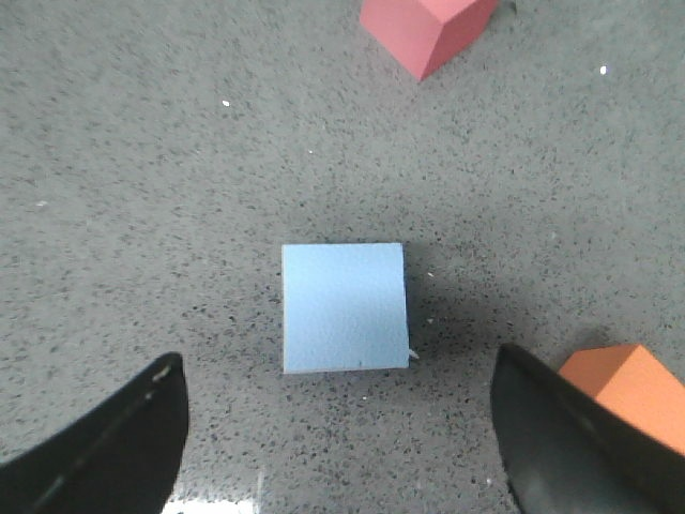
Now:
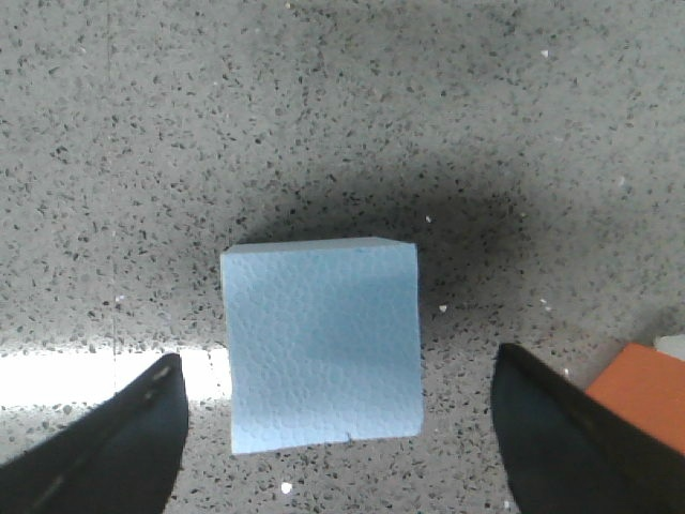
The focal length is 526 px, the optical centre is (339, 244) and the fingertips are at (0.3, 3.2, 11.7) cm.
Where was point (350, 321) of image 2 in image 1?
[359, 288]
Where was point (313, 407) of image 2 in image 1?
[336, 342]
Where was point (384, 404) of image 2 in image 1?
[383, 343]
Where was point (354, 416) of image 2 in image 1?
[363, 349]
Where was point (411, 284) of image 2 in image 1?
[398, 267]
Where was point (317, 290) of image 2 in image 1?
[339, 269]
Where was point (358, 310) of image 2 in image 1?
[364, 281]
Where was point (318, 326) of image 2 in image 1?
[340, 290]
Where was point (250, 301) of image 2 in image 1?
[299, 274]
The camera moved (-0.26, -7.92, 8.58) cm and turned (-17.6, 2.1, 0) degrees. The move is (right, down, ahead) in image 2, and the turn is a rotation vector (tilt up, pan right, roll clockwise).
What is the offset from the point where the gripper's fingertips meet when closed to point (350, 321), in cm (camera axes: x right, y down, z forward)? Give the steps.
Match in image 1: (359, 288)
Lens distortion: small
Corrected for the turn = (359, 288) rotated by (17.6, -2.1, 0) degrees = (340, 124)
Disparity in y = 124 - 321 = -197 px
Pixels from centre = 124 - 244 = -120 px
Depth = (focal length * move down - pixels from centre * move ahead) / disparity = (526 * (-7.92) - (-120) * 8.58) / (-197) = (-4165.92 - (-1029.6)) / (-197) = -3136.32 / (-197) = 15.9 cm
Right of the camera = (x - centre x) * depth / focal length = (350 - 339) * 15.9 / 526 = 0.3 cm
Down from the camera = (y - centre y) * depth / focal length = (321 - 244) * 15.9 / 526 = 2.3 cm
Offset = (right, down, depth) - fingertips = (0.3, 2.3, 15.9) - (0.3, 3.2, 11.7) = (0.0, -0.9, 4.2) cm
Between the fingers? no
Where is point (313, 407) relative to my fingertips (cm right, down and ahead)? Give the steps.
Match in image 1: (336, 342)
Lens distortion: small
Corrected for the turn = (336, 342) rotated by (17.6, -2.1, 0) degrees = (317, 179)
Disparity in y = 179 - 407 = -228 px
Pixels from centre = 179 - 244 = -65 px
Depth = (focal length * move down - pixels from centre * move ahead) / disparity = (526 * (-7.92) - (-65) * 8.58) / (-228) = (-4165.92 - (-557.7)) / (-228) = -3608.22 / (-228) = 15.8 cm
Right of the camera = (x - centre x) * depth / focal length = (313 - 339) * 15.8 / 526 = -0.8 cm
Down from the camera = (y - centre y) * depth / focal length = (407 - 244) * 15.8 / 526 = 4.9 cm
Offset = (right, down, depth) - fingertips = (-0.8, 4.9, 15.8) - (0.3, 3.2, 11.7) = (-1.1, 1.7, 4.1) cm
Between the fingers? no
